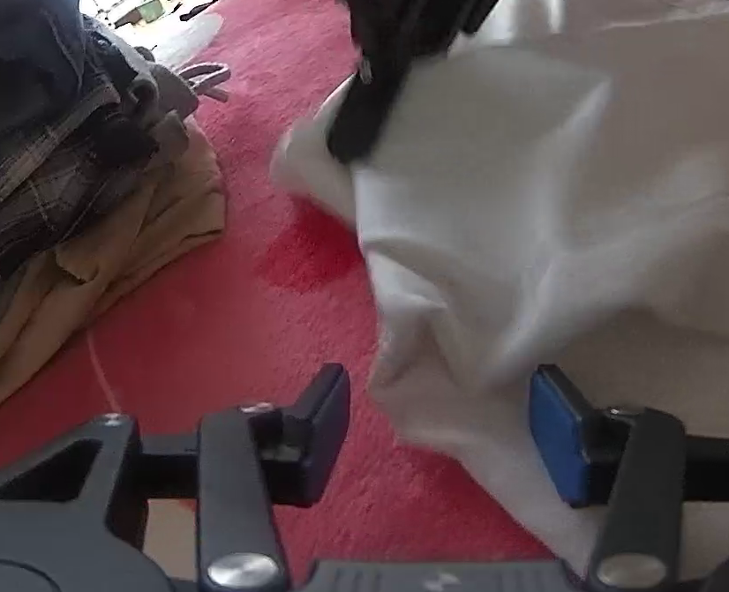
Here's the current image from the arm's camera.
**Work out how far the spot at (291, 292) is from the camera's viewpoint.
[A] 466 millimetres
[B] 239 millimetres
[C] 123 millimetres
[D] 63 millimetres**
B

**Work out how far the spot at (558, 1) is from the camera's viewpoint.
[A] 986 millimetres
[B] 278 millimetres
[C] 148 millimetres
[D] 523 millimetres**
B

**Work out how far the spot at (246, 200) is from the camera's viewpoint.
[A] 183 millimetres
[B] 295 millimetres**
B

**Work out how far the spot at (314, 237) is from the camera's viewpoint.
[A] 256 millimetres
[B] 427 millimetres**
A

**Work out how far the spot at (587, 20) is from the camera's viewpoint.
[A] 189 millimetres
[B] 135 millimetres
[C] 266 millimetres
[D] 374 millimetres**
C

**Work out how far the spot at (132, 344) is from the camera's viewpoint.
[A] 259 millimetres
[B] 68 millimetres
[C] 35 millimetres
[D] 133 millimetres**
A

